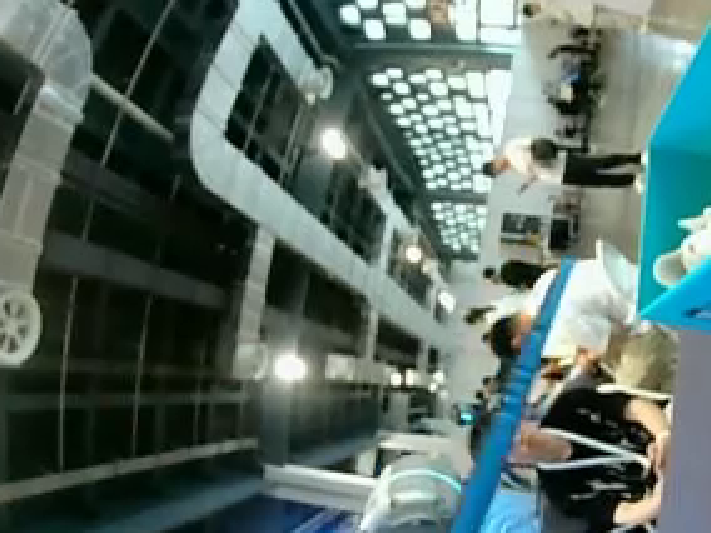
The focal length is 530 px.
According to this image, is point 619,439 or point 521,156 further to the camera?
point 521,156

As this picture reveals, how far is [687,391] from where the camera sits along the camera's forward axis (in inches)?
28.82

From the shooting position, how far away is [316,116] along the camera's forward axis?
8194mm

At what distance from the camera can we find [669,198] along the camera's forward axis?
0.697 metres

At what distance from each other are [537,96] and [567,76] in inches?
19.74

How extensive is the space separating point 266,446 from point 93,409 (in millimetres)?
3062

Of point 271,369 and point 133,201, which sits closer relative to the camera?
point 133,201

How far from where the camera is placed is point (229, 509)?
6525 millimetres

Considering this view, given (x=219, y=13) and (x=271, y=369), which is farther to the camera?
(x=271, y=369)

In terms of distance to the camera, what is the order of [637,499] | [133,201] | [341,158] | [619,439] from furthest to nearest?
[341,158], [133,201], [619,439], [637,499]

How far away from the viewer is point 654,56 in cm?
438.8

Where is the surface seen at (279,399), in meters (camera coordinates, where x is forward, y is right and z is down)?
(7.498, -1.156, 1.839)

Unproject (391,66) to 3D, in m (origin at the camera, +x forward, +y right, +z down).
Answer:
(7.983, 0.351, -3.175)

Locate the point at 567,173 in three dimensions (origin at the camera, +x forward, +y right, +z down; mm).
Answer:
(4685, 1915, -943)

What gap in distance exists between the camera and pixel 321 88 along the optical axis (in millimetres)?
7841

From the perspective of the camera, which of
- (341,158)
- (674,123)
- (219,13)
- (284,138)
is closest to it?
(674,123)

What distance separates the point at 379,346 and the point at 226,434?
268.8 cm

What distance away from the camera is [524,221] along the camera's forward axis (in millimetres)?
6872

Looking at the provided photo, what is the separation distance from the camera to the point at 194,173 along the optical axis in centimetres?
592.0

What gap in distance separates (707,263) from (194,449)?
6.871 m

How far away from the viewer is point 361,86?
27.642ft

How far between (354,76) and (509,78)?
2.603 m

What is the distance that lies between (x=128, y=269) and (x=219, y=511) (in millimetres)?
3313
